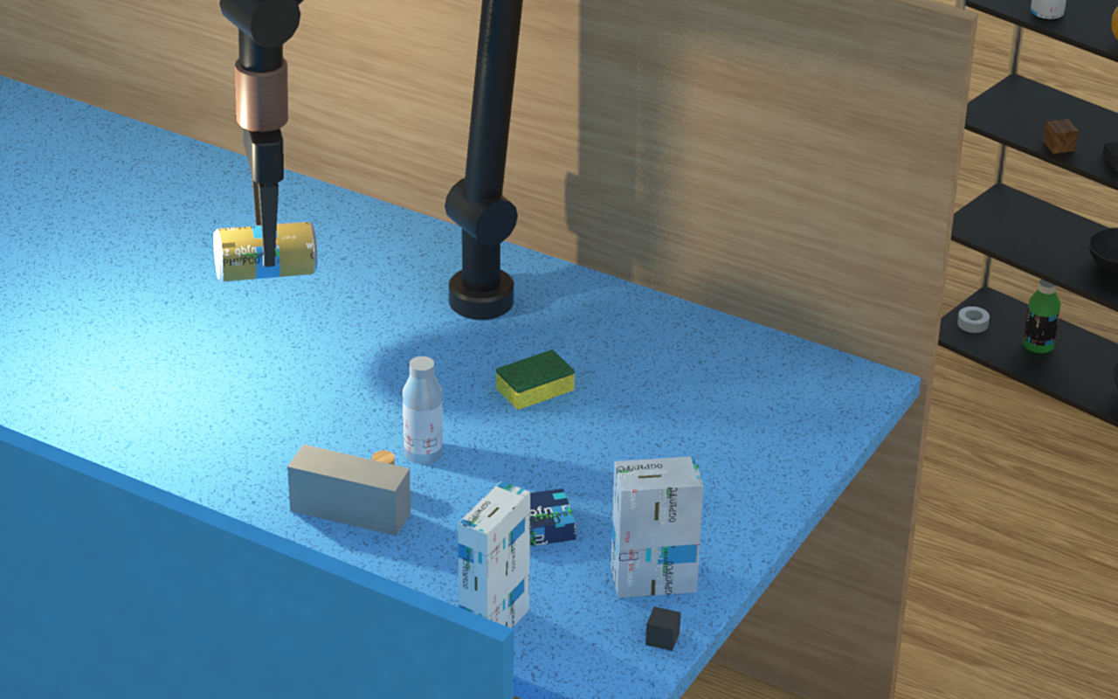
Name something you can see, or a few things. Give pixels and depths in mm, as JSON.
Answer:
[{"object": "box", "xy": [656, 526], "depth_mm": 2900}]

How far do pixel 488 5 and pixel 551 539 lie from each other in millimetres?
679

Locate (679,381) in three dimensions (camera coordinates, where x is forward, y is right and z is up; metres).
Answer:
(3.308, 0.156, -0.041)

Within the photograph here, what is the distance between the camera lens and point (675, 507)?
2.887 meters

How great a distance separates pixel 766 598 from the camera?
3.667m

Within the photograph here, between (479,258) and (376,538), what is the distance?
0.496m

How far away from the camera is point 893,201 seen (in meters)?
3.206

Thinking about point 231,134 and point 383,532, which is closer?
point 383,532

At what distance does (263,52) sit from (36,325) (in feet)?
2.018

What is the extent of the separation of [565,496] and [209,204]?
0.862 meters

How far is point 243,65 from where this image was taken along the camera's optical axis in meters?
3.011

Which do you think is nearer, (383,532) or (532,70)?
(383,532)

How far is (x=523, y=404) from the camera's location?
10.660 ft

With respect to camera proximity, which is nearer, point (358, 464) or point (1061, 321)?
point (358, 464)

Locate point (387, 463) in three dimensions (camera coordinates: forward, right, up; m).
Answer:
(3.045, -0.205, -0.136)

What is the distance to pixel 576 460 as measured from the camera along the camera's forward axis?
10.394 feet

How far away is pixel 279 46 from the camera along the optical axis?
9.854 ft

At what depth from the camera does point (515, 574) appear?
9.420 ft
